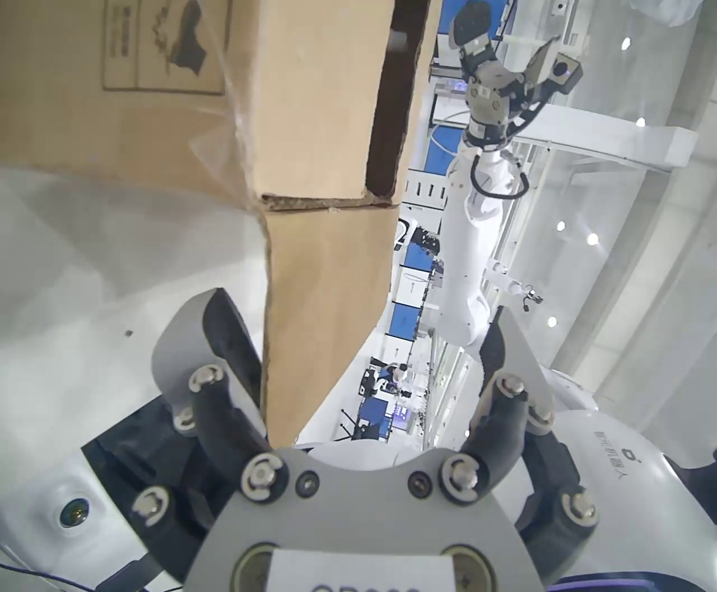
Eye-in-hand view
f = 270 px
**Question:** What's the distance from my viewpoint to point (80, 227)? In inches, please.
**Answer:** 6.2 in

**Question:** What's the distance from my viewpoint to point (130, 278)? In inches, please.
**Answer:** 7.8 in

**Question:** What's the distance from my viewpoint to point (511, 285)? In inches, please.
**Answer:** 79.0 in

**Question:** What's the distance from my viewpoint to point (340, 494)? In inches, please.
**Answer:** 2.2 in

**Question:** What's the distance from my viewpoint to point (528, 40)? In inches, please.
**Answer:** 151.0 in

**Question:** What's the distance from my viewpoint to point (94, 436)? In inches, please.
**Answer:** 7.8 in

